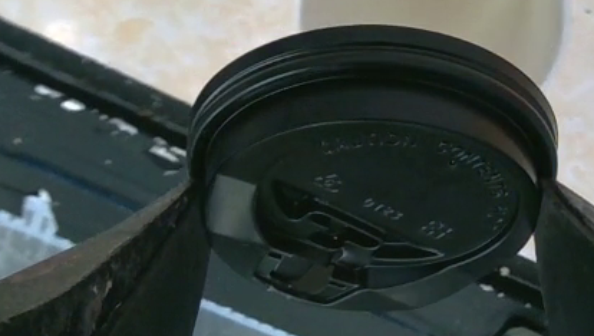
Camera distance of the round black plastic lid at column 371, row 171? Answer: 5.0 inches
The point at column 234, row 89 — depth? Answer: 5.0 inches
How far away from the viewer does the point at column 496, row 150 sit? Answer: 4.7 inches
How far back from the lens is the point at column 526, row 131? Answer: 4.9 inches
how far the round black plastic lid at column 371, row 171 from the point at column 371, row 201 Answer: 0.4 inches
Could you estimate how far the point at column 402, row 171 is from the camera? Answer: 5.0 inches
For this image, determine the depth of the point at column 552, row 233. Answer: 4.8 inches
